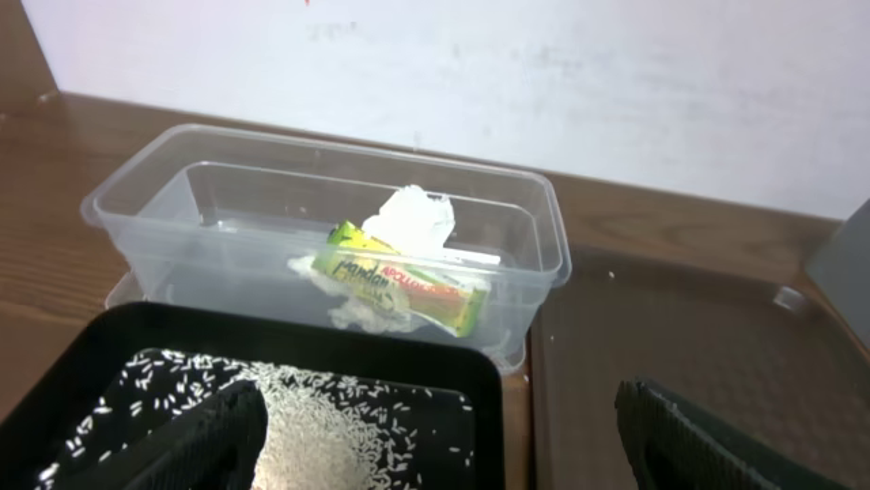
How far forward, along the gripper's axis, is the black tray seen at (143, 325) from the tips of the jaws? Answer: Roughly 18.2 cm.
left or right of the jaws: the black tray seen at (143, 325) Answer: Left.
